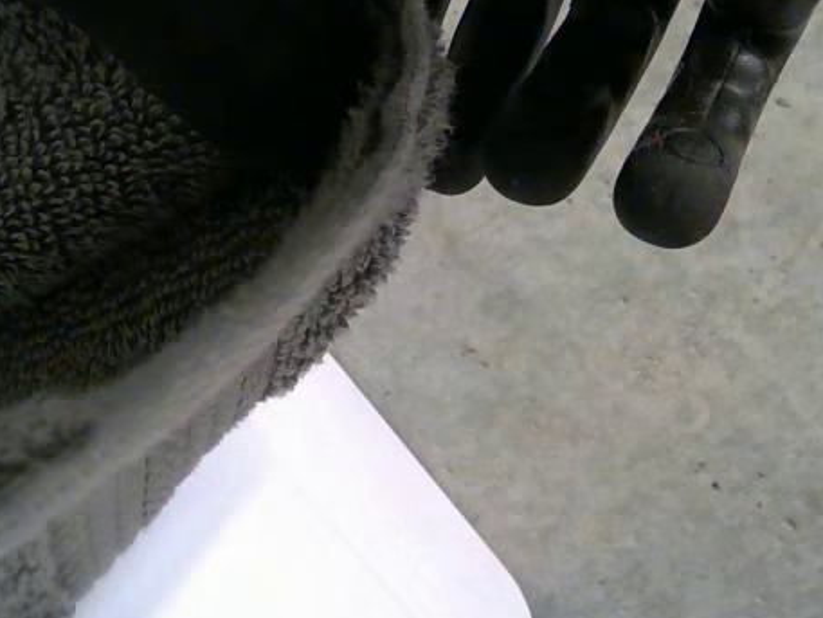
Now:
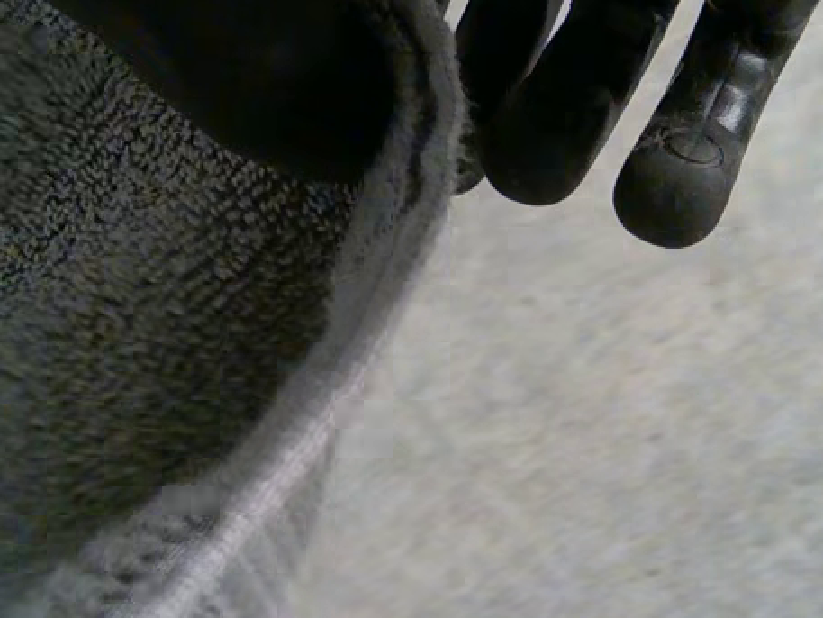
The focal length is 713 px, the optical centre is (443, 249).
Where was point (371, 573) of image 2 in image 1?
[592, 407]
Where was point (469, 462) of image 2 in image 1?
[704, 289]
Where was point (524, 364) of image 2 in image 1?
[775, 177]
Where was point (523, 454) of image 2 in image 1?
[769, 281]
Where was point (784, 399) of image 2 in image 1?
out of view
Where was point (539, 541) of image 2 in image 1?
[784, 377]
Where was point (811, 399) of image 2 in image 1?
out of view
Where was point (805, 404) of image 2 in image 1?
out of view
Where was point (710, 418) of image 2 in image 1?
out of view
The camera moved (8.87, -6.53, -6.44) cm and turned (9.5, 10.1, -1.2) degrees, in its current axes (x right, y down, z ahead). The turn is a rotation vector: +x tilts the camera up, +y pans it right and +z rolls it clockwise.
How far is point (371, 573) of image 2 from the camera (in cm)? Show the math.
Same point in image 1: (592, 407)
Lens distortion: small
With the camera's turn undone = (592, 407) rotated by (-9.5, -10.1, 1.2) degrees = (464, 534)
Disparity in x = 464 - 371 = 93 px
Pixels from centre = 464 - 443 = 21 px
Depth = (focal length * move right - pixels from centre * move ahead) / disparity = (713 * 8.87 - 21 * (-6.44)) / 93 = (6324.31 - (-135.24)) / 93 = 6459.55 / 93 = 69.5 cm
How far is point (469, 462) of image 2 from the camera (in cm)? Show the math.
Same point in image 1: (704, 289)
Lens distortion: small
With the camera's turn undone = (704, 289) rotated by (-9.5, -10.1, 1.2) degrees = (571, 409)
Disparity in x = 571 - 469 = 102 px
Pixels from centre = 571 - 443 = 128 px
Depth = (focal length * move right - pixels from centre * move ahead) / disparity = (713 * 8.87 - 128 * (-6.44)) / 102 = (6324.31 - (-824.32)) / 102 = 7148.63 / 102 = 70.1 cm
